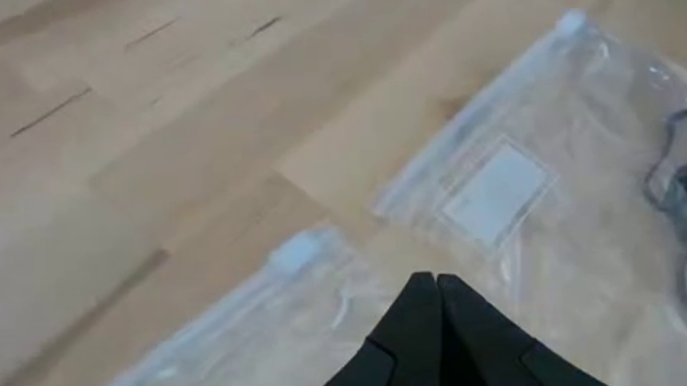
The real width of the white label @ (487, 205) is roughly 0.023 metres.
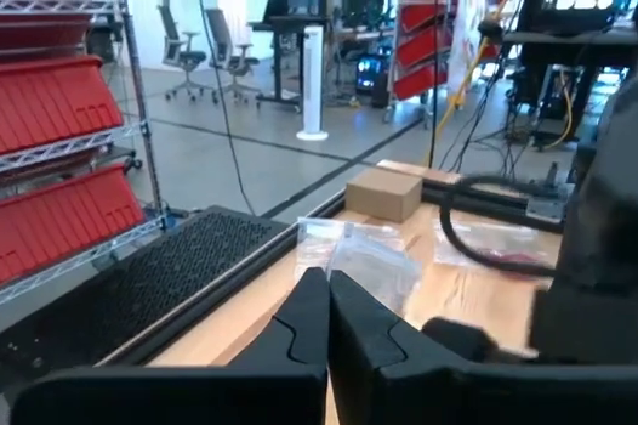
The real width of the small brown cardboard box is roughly 0.129 metres.
